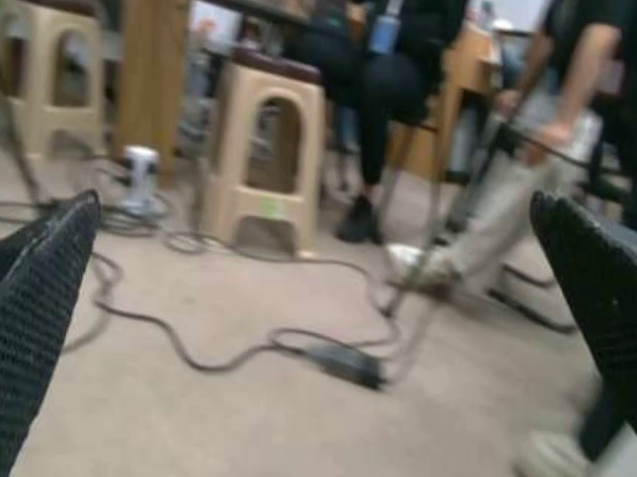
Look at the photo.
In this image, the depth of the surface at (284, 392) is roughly 1.00 meters.
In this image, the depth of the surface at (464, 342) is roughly 1.45 meters.
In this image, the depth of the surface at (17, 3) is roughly 1.54 meters.
